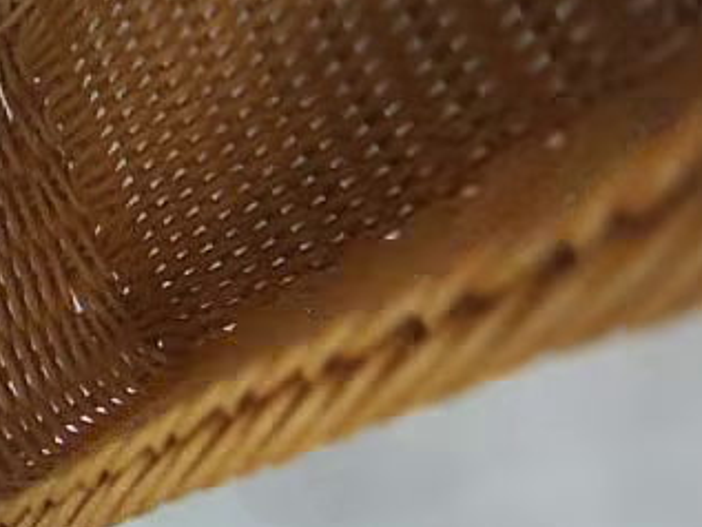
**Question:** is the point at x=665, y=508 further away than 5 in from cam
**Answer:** Yes

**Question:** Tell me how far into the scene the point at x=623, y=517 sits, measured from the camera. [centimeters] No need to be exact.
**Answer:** 30 cm.

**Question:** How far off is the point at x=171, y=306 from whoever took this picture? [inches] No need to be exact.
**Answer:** That's 14 in.

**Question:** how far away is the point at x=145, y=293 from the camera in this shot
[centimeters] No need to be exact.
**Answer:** The depth is 37 cm.

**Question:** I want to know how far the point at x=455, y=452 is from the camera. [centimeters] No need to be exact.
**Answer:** 33 cm or so.

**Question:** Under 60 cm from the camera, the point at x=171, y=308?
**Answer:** Yes

